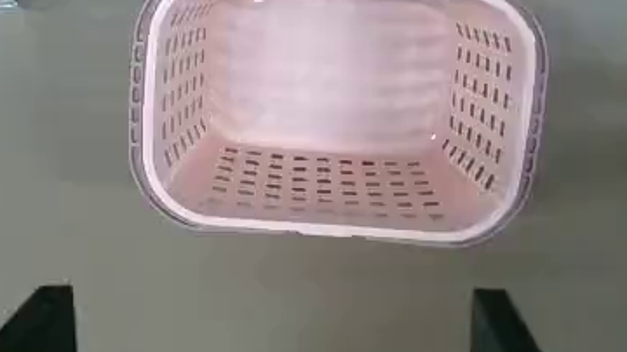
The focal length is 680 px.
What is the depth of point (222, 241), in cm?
69.3
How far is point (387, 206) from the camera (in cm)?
56.0
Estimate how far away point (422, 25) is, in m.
0.65
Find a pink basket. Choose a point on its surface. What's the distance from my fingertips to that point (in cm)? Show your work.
Where the fingertips would meet: at (277, 298), depth ~ 15.6 cm
Pink basket: at (312, 103), depth ~ 66.6 cm
Ahead = object depth - fingertip depth = 66.6 - 15.6 = 51.0 cm
Right of the fingertips ~ 0.8 cm
Down from the fingertips ~ -2.7 cm
Distance = sqrt(ahead**2 + right**2 + down**2) = sqrt(51.0**2 + 0.8**2 + (-2.7)**2) = 51.1 cm
